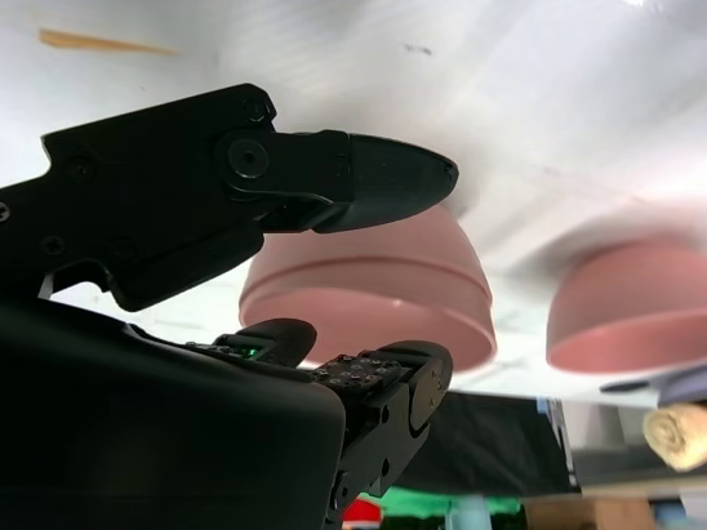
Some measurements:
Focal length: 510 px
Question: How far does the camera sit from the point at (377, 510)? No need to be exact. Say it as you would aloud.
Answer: eighty-six centimetres

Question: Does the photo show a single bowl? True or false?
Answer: true

